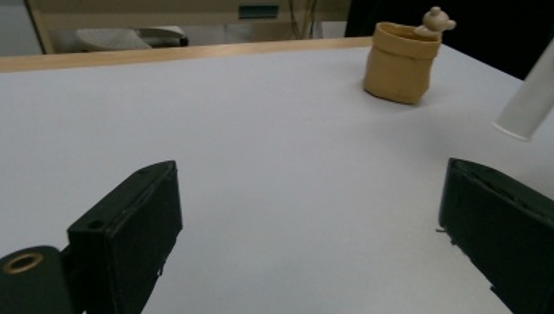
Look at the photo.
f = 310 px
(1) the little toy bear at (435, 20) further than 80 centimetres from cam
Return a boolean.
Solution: false
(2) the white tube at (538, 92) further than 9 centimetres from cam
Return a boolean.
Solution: true
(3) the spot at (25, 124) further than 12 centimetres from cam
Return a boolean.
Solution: true
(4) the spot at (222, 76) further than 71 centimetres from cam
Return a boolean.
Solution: false
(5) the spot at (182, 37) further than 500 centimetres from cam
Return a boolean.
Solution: false
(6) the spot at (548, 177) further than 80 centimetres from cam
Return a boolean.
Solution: false
